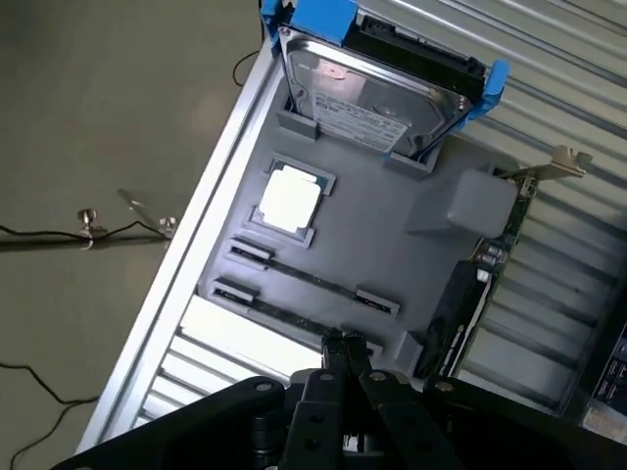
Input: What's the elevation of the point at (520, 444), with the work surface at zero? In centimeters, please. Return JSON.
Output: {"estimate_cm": 24.7}
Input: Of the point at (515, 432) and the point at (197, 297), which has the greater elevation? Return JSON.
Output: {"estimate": "point at (515, 432)"}
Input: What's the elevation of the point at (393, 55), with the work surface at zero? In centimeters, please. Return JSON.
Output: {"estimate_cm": 15.5}
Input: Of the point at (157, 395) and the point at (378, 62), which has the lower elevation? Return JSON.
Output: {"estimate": "point at (157, 395)"}
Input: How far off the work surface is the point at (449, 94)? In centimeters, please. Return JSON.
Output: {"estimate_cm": 15.2}
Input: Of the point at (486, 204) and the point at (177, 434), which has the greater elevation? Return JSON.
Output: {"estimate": "point at (177, 434)"}
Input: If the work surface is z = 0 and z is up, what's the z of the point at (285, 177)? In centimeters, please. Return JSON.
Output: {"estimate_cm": 2.2}
